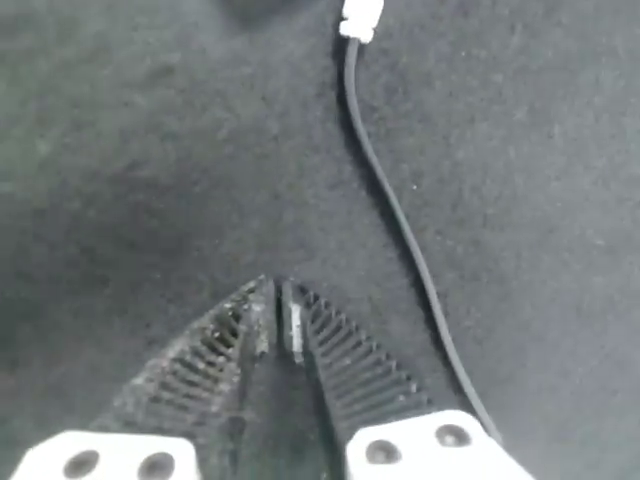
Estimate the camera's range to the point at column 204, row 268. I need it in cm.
around 12 cm
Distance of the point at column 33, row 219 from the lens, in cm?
around 11 cm
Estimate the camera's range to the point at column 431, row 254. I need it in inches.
around 5 in
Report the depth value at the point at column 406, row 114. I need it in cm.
around 13 cm
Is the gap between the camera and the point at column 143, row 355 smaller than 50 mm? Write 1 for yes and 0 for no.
0
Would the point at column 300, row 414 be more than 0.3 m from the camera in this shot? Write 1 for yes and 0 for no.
0
